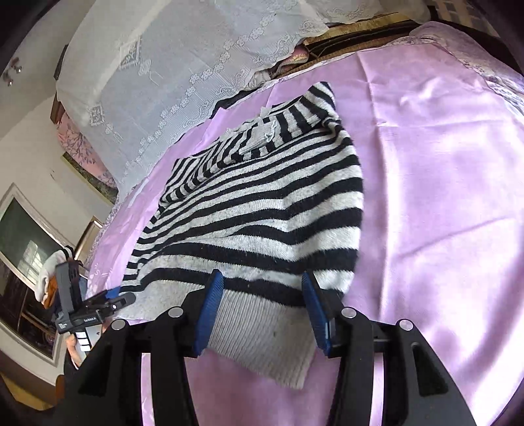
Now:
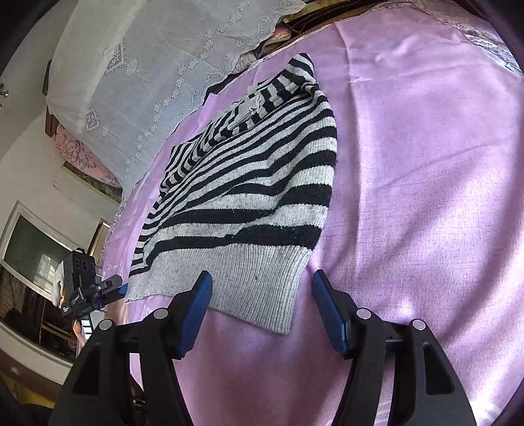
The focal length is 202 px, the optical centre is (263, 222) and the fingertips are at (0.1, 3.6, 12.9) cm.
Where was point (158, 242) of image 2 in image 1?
[157, 268]
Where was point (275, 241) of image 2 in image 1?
[296, 300]
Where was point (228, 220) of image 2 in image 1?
[238, 261]
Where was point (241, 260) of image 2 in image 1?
[256, 312]
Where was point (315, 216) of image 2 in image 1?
[340, 280]
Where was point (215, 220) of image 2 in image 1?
[224, 259]
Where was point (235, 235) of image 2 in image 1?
[249, 282]
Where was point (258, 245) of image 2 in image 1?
[277, 302]
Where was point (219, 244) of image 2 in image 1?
[229, 288]
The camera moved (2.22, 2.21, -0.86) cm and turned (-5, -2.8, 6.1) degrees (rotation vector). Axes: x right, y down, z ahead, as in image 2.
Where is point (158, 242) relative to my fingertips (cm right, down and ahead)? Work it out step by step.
Match in image 1: (157, 268)
Lens distortion: noticeable, but triangulation still works here
Without the rotation = (157, 268) rotated by (5, 2.8, -6.1) degrees = (175, 259)
Parallax in x = 175 - 158 = 17 px
Pixels from centre = 175 - 263 = -88 px
Depth = (focal length · move right - pixels from centre · move ahead) / parallax = (202 · 2.22 - (-88) · (-0.86)) / 17 = (448.44 - 75.68) / 17 = 372.76 / 17 = 21.9 cm
Right of the camera ≈ -12.6 cm
Down from the camera ≈ 2.3 cm
Offset = (right, down, depth) - fingertips = (-12.6, 2.3, 21.9) - (0.1, 3.6, 12.9) = (-12.7, -1.3, 9.0) cm
Between the fingers? no
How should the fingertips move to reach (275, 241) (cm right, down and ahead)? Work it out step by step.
Match in image 1: (296, 300)
Lens distortion: small
Without the rotation = (296, 300) rotated by (5, 2.8, -6.1) degrees = (312, 277)
Parallax in x = 312 - 275 = 37 px
Pixels from centre = 312 - 263 = 49 px
Depth = (focal length · move right - pixels from centre · move ahead) / parallax = (202 · 2.22 - 49 · (-0.86)) / 37 = (448.44 - (-42.14)) / 37 = 490.58 / 37 = 13.3 cm
Right of the camera = (x - centre x) · depth / focal length = (275 - 263) · 13.3 / 202 = 0.8 cm
Down from the camera = (y - centre y) · depth / focal length = (241 - 222) · 13.3 / 202 = 1.3 cm
Offset = (right, down, depth) - fingertips = (0.8, 1.3, 13.3) - (0.1, 3.6, 12.9) = (0.7, -2.3, 0.4) cm
Between the fingers? no
